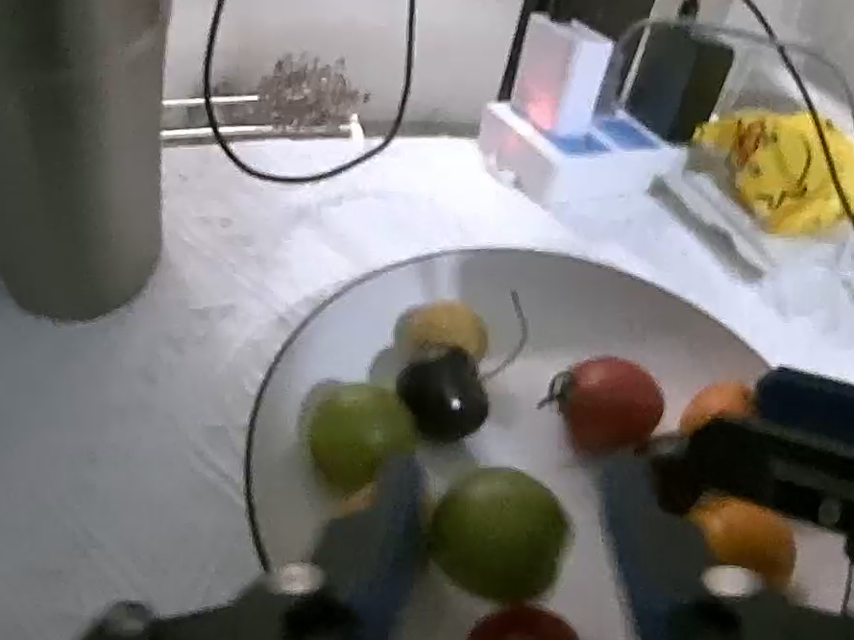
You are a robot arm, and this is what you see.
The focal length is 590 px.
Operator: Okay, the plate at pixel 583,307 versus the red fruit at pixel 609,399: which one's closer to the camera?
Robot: The red fruit.
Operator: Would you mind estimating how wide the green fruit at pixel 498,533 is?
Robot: About 1.0 in across.
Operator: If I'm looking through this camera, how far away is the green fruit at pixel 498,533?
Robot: Roughly 4.0 in.
